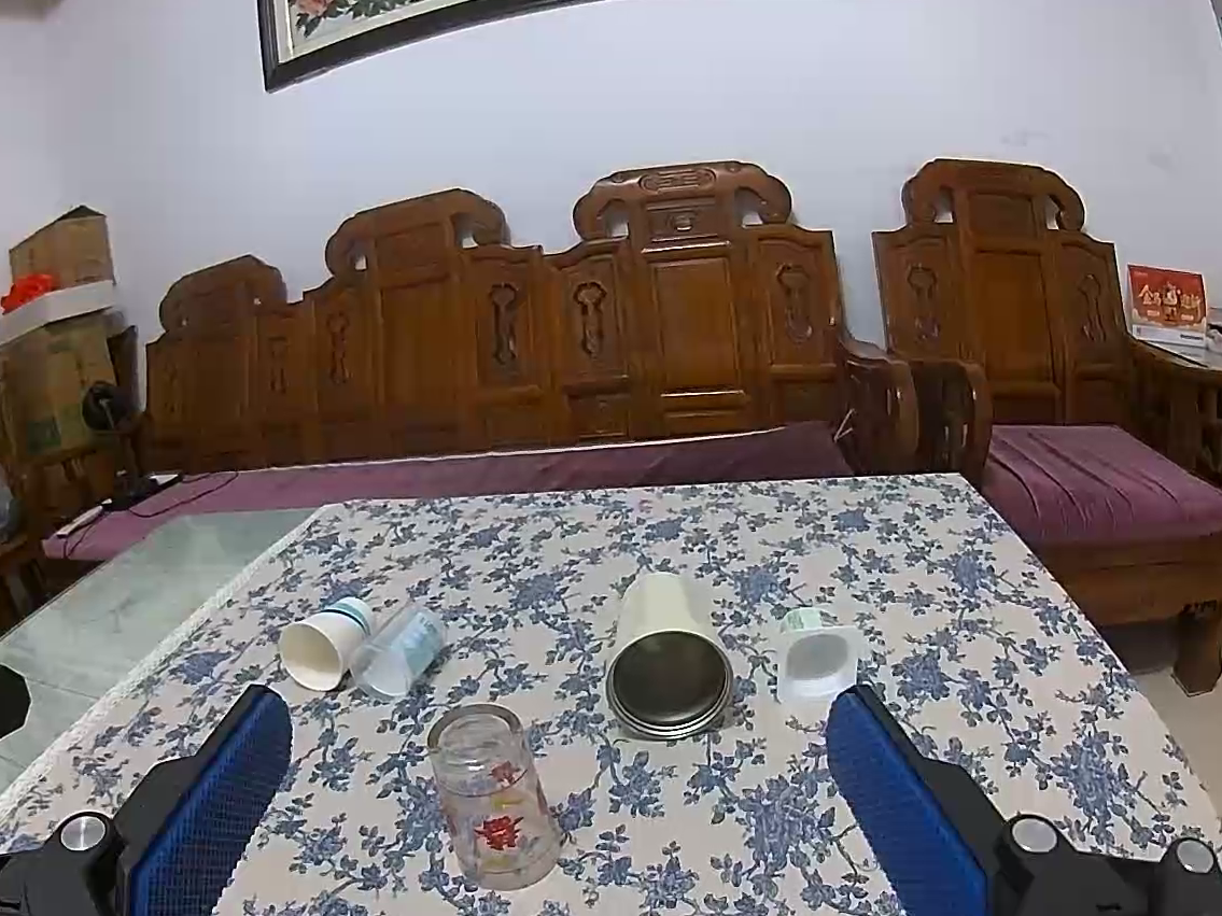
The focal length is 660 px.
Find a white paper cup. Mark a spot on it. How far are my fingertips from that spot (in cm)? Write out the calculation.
Where the fingertips would meet: pixel (564, 691), depth ~ 12.9 cm
White paper cup: pixel (320, 646), depth ~ 56.3 cm
Forward = object depth - fingertip depth = 56.3 - 12.9 = 43.4 cm
Right of the fingertips ~ -21.6 cm
Down from the fingertips ~ 8.7 cm
Total distance = sqrt(forward**2 + right**2 + down**2) = sqrt(43.4**2 + (-21.6)**2 + 8.7**2) = 49.3 cm
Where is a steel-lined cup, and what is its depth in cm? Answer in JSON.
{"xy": [666, 675], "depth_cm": 48.3}
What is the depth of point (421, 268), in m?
1.642
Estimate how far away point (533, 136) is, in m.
1.493
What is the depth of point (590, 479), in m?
1.338
